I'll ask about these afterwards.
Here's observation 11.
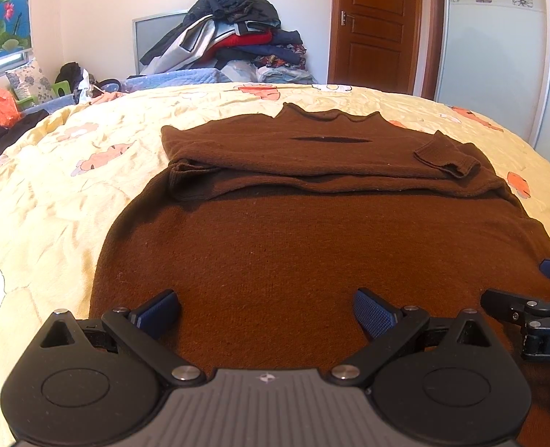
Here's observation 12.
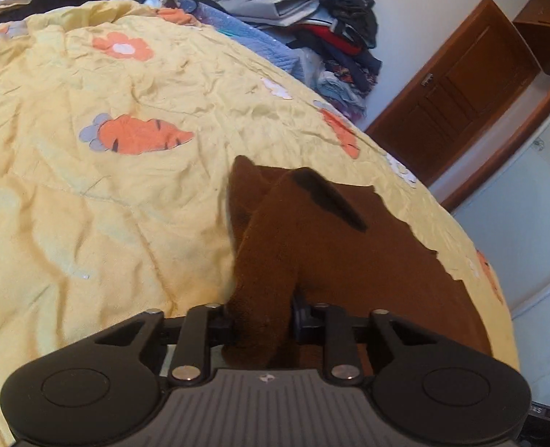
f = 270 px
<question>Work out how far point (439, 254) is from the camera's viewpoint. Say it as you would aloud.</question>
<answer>Four hundred five millimetres</answer>
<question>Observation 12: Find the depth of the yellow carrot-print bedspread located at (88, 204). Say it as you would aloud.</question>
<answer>One hundred thirty-six millimetres</answer>
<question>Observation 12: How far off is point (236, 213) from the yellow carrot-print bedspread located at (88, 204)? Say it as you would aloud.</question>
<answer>One hundred three millimetres</answer>
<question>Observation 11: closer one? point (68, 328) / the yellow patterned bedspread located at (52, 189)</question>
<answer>Point (68, 328)</answer>
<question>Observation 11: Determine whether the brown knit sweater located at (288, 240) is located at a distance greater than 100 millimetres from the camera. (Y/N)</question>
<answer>Y</answer>
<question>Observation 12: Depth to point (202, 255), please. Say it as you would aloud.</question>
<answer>One hundred sixty-four millimetres</answer>
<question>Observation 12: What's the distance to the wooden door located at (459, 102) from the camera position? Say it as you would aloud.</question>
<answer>One thousand seven hundred sixty-four millimetres</answer>
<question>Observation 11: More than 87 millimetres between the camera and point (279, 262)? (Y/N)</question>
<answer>Y</answer>
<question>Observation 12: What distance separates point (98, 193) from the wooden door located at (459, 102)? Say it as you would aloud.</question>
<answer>Two thousand five hundred sixty-six millimetres</answer>
